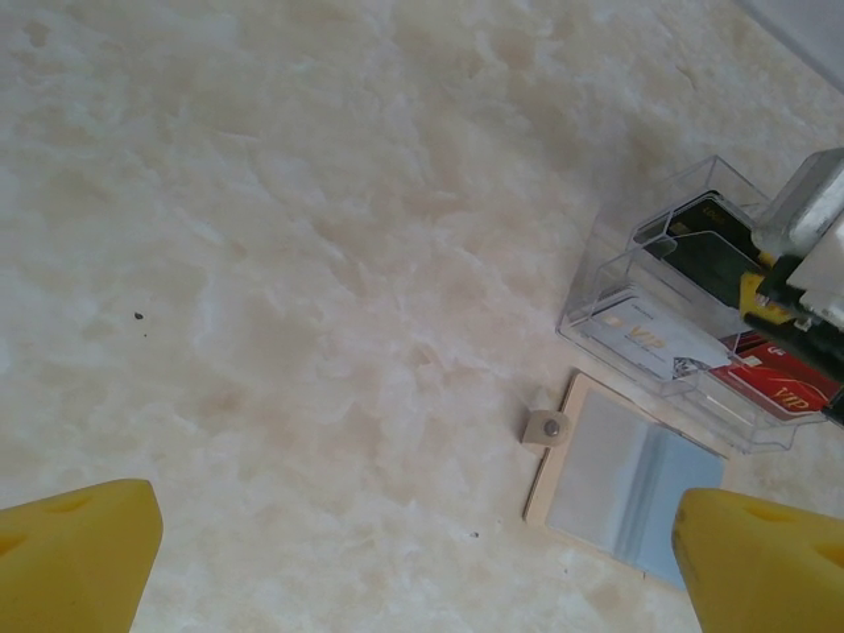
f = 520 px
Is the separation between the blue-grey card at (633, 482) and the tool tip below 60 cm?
yes
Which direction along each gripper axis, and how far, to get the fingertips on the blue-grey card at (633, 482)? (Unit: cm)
right: 14.6 cm, down: 17.7 cm, forward: 19.6 cm
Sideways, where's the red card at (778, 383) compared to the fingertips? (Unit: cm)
right: 25.0 cm
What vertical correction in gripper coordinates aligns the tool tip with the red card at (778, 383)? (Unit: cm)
down: 12.2 cm
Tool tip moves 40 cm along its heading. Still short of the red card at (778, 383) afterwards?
no
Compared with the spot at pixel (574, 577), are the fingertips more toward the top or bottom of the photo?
top
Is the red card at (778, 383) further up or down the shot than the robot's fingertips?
up
